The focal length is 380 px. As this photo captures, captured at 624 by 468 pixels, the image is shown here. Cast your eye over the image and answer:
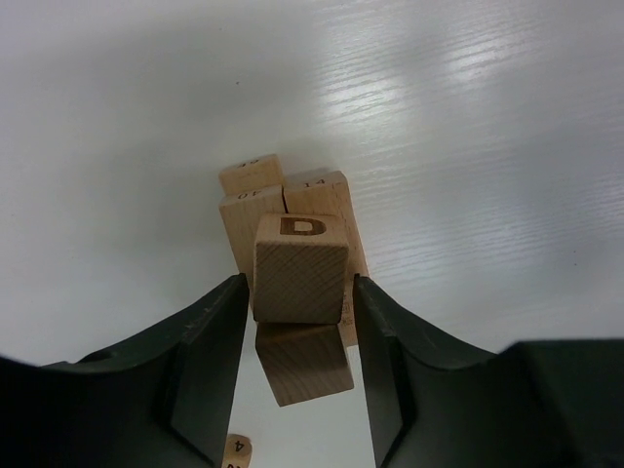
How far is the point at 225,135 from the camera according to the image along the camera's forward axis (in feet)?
0.53

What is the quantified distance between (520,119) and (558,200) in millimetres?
45

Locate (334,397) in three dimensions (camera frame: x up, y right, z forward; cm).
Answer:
(-9.2, 1.1, 21.4)

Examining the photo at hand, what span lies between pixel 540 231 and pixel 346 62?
12.2 cm

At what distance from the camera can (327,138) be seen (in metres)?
0.16

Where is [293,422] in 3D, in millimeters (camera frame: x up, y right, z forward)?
(-108, -13, 219)

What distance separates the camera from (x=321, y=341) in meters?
0.13

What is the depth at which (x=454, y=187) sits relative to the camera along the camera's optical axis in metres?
0.17

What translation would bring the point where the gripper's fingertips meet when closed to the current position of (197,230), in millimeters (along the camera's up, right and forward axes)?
(20, -48, 26)

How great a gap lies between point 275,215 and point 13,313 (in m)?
0.15

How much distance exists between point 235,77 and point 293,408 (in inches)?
6.86

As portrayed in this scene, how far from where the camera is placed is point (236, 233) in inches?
5.87

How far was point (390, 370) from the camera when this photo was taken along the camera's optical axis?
0.08 meters

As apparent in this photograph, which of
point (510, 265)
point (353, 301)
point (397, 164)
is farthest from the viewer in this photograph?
point (510, 265)

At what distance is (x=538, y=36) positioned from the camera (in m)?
0.15

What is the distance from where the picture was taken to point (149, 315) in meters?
0.19

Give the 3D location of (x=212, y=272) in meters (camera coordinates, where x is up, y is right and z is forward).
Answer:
(-0.018, -0.050, 0.183)

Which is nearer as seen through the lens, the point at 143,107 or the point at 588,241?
the point at 143,107

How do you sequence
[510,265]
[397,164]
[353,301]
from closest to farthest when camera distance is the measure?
1. [353,301]
2. [397,164]
3. [510,265]

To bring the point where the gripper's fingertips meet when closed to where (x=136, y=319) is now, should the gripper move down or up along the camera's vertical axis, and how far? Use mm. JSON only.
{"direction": "down", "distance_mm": 24}

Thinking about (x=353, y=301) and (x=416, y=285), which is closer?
(x=353, y=301)

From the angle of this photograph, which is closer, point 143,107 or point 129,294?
point 143,107

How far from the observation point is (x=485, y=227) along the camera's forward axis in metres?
0.18

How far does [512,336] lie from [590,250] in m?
0.06

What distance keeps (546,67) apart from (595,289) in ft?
0.38

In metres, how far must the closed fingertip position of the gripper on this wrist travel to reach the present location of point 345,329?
0.03

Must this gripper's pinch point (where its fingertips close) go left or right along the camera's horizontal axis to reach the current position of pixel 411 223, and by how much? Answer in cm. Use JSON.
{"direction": "right", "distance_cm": 5.2}
